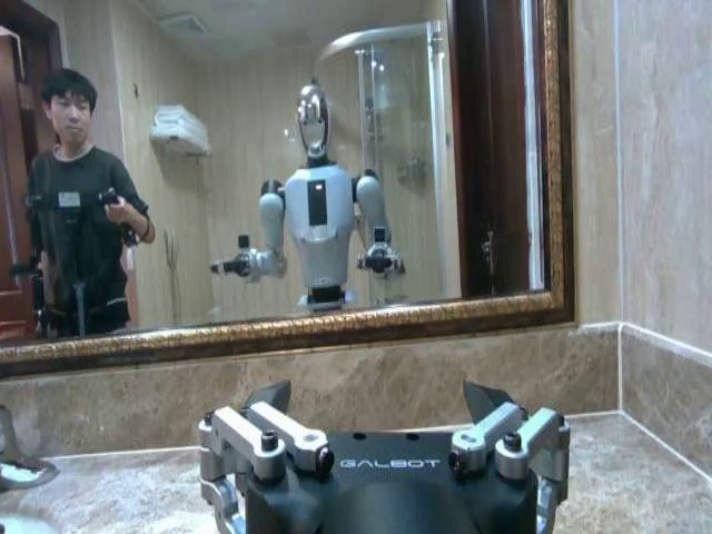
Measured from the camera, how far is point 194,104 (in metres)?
2.693

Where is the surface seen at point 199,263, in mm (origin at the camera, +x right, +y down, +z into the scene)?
(-1159, -64, 2624)

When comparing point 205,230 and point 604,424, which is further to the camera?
point 205,230

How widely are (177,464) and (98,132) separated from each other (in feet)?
6.658

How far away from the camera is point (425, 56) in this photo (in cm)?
221.9

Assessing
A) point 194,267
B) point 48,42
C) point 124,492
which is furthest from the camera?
point 194,267

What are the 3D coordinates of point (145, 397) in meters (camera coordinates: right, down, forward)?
(-0.419, 0.181, 0.704)

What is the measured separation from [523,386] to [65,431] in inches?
35.21

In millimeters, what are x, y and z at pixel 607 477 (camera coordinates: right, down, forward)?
(352, 215, 506)

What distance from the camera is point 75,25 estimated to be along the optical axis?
203.7 centimetres

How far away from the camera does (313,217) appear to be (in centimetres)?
145.3

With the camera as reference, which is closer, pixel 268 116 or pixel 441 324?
pixel 441 324

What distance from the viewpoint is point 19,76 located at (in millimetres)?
1928

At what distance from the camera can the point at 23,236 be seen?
6.248 feet

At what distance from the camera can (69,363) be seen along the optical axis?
70.2 cm

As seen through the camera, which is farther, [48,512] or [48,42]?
[48,42]

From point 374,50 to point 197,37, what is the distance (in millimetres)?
1345

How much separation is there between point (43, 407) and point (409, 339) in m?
0.730

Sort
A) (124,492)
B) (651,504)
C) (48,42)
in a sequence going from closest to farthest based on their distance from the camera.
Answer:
(651,504) → (124,492) → (48,42)

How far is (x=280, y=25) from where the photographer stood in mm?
2606

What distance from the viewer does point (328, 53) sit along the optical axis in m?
2.363

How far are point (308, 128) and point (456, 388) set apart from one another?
1.001 metres

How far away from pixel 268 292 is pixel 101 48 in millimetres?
1397
